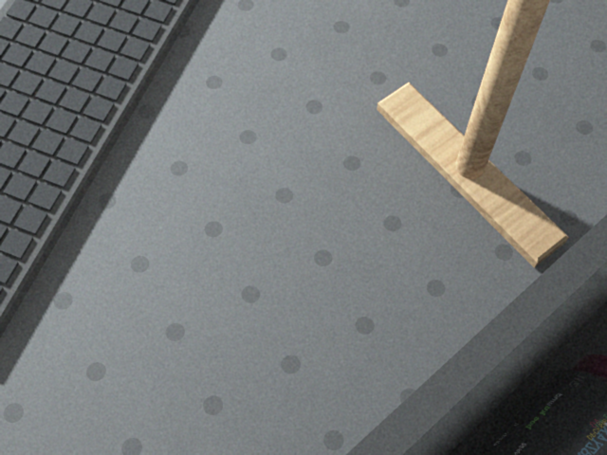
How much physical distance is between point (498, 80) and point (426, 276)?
5.67 inches

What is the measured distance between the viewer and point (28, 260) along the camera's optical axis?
575mm

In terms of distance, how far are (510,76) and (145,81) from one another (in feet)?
0.886

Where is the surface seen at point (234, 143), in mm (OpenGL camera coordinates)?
(-49, 60, -633)

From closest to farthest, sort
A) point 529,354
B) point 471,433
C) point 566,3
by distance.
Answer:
point 529,354 < point 471,433 < point 566,3

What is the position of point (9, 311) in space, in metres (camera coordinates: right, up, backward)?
(-0.185, -0.053, -0.563)

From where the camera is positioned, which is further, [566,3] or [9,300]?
[566,3]

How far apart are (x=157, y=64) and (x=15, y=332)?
220 millimetres

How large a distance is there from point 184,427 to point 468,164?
250mm

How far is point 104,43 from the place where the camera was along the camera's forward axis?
65.1 cm

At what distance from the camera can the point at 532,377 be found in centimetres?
55.5

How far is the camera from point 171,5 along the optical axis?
2.204ft

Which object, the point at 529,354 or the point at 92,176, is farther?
the point at 92,176

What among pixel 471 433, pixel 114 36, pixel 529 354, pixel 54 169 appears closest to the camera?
pixel 529 354

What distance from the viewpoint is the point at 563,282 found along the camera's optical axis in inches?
13.70

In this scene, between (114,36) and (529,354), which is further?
(114,36)

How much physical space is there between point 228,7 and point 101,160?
16.5 centimetres

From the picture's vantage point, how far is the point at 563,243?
23.46 inches

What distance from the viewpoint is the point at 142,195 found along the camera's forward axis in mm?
613

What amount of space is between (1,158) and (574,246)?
0.405 m

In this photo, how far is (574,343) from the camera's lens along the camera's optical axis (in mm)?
566

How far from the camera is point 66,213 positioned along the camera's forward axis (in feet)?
1.947

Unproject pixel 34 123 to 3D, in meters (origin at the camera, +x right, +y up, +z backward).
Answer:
(-0.188, 0.073, -0.622)
